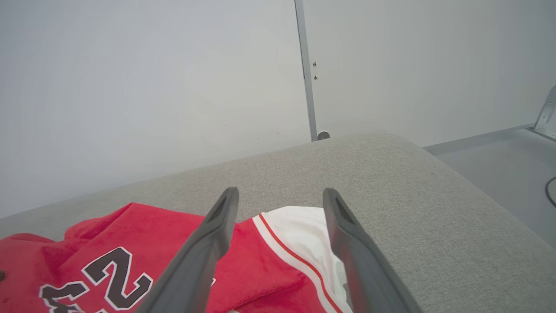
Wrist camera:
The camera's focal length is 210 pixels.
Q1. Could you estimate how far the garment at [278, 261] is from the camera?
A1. 21.0 cm

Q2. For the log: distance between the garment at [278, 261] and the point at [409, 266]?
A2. 13.3 cm

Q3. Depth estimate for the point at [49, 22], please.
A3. 44.2 cm

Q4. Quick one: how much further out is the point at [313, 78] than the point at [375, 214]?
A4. 36.5 cm

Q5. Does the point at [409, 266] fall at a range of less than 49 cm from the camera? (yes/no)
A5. yes

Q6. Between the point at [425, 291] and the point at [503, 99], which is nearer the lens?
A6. the point at [425, 291]

